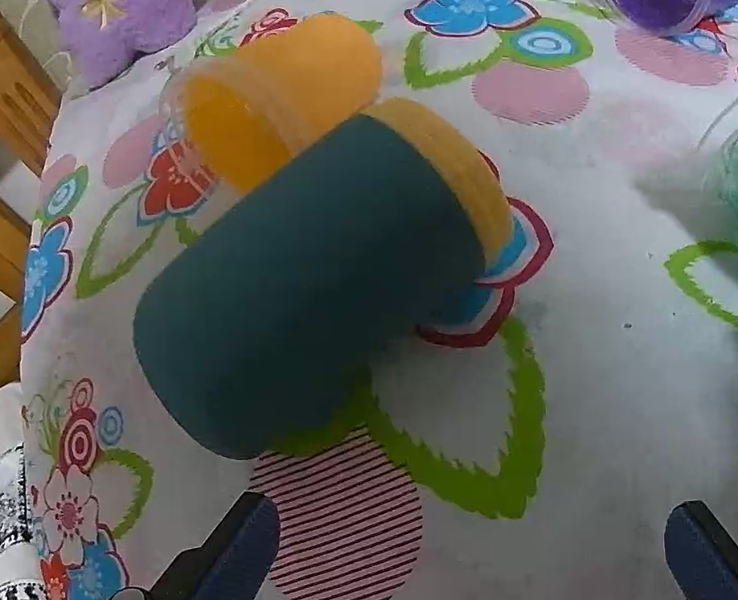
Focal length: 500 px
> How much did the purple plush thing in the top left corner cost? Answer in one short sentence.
I can't tell its price from the photo.
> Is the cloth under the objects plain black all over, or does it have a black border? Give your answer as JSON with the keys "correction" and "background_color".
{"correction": "The cloth is not plain black and no black border is visible; it has a colorful floral pattern.", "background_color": "white"}
> How far from the camera would you say the spot at [324, 277] is, in centimetres?
12.5 cm
> What is the distance between the camera and the orange cup at pixel [280, 96], in centimetres?
16.0 cm
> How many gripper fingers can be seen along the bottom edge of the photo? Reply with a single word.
Two
